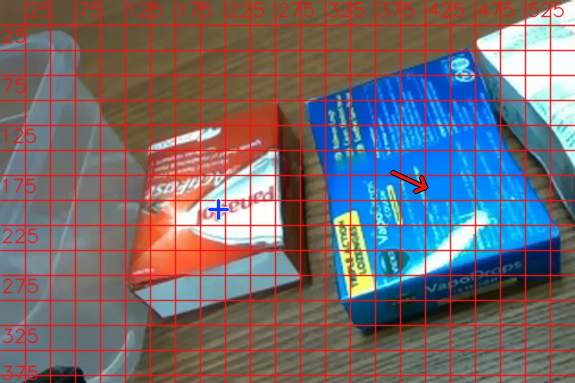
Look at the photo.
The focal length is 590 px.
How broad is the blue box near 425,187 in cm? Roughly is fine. About 7 cm.
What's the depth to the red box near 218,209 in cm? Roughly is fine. About 26 cm.
